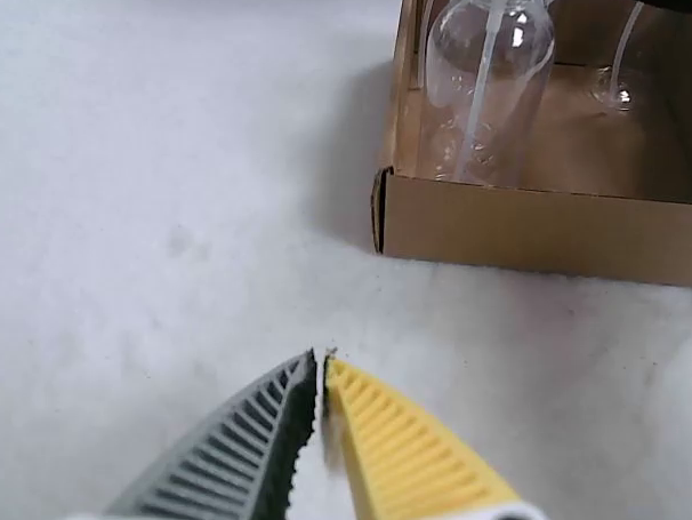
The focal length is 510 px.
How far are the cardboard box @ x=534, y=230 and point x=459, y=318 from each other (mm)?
44
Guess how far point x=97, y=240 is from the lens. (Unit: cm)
23.2
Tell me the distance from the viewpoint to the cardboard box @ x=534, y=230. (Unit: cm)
19.3
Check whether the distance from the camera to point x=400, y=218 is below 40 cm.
yep
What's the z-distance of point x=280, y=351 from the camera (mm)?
198
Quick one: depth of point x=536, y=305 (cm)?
20.6
